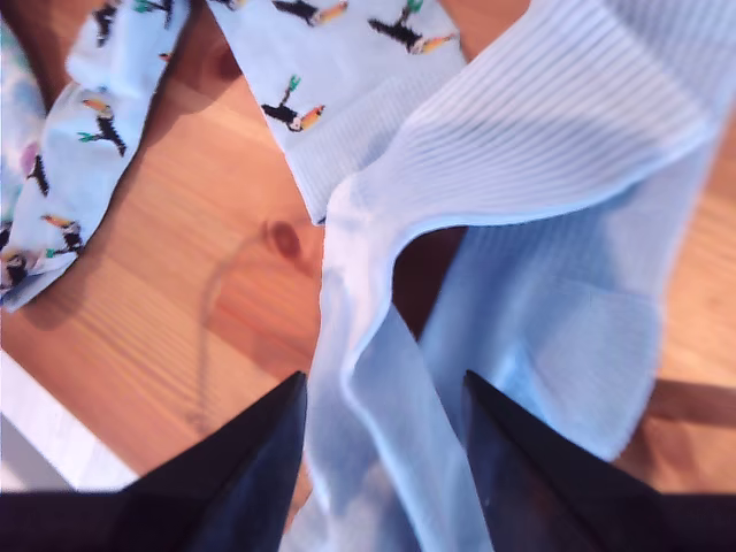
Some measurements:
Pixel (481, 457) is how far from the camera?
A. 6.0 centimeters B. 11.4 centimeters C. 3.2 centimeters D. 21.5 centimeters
B
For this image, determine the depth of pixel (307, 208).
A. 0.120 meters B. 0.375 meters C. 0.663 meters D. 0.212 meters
D
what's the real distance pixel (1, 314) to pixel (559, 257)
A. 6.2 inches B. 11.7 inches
B
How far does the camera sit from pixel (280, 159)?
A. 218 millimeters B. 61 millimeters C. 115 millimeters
A
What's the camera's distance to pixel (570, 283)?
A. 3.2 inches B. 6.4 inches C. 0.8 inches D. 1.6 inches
B
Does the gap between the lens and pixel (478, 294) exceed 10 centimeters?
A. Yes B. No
A
